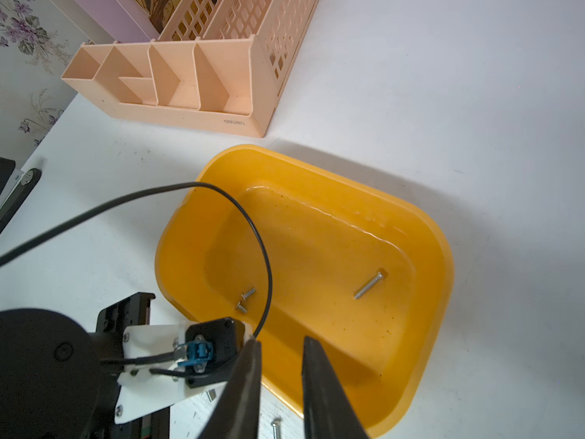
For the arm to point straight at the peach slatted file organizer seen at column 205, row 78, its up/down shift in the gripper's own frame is 7.2 cm up.
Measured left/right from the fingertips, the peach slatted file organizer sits 9.6 cm to the left.
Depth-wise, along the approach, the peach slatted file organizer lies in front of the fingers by 32.1 cm.
